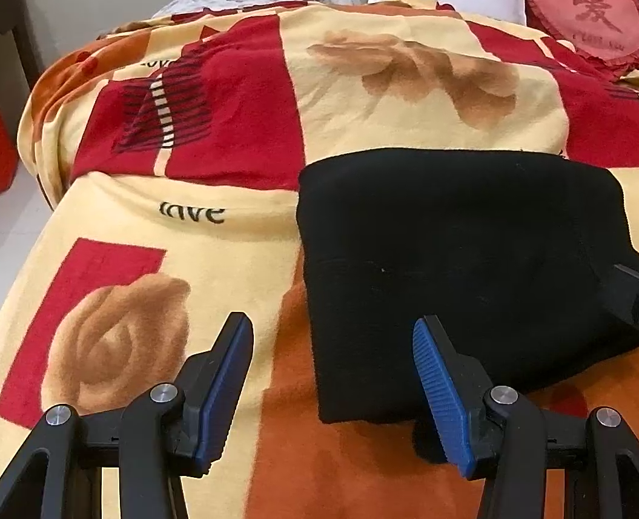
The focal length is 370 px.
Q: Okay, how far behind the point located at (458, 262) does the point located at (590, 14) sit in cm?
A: ~38.5 centimeters
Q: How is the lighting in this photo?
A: Fairly even indoor light
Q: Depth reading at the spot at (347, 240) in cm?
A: ~17.9 centimeters
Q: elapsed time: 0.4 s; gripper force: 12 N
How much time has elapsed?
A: 0.4 s
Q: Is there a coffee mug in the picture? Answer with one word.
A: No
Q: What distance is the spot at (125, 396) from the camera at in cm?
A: ~18.1 centimeters
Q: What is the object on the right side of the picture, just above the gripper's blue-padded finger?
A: It is a folded piece of black cloth.
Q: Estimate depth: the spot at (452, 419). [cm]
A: ~7.7 centimeters
